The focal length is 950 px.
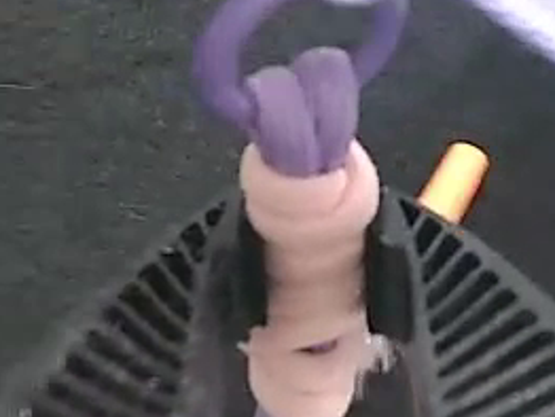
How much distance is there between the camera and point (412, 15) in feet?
0.791

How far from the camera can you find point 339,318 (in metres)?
0.131

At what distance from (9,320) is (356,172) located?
0.082 metres

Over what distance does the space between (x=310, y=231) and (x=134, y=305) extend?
24 millimetres

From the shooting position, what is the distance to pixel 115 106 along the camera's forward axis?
0.205 metres

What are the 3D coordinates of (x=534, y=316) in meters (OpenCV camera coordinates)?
(0.028, 0.012, 0.103)

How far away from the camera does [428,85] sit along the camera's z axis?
0.756 ft

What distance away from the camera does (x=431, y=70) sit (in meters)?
0.233

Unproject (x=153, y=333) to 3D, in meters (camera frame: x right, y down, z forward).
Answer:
(-0.013, 0.013, 0.107)

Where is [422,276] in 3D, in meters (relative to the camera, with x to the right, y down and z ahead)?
(0.017, 0.008, 0.112)

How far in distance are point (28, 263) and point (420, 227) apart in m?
0.091

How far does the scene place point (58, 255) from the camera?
0.614 feet

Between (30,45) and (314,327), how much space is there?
10.9cm

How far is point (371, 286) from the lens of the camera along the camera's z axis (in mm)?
125

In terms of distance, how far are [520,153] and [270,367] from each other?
0.381 feet

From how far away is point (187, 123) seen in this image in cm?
20.7

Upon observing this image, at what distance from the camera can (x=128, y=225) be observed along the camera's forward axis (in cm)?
19.3
